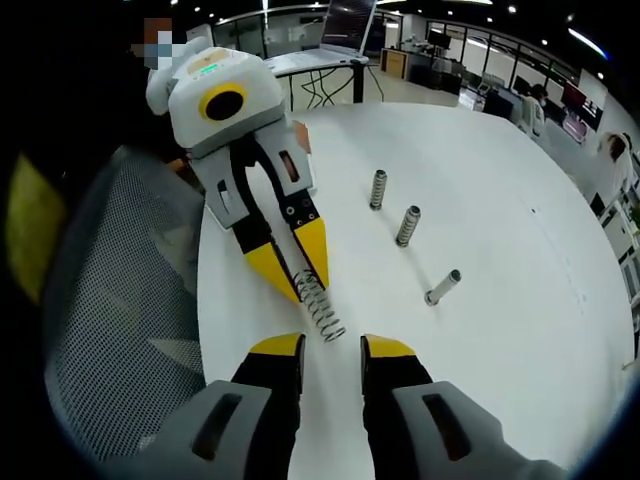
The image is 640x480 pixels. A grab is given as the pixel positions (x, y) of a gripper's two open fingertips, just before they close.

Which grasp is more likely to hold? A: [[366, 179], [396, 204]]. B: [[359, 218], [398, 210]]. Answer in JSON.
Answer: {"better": "A", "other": "misses"}

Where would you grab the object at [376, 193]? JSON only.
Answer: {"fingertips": [[363, 189], [392, 194]]}

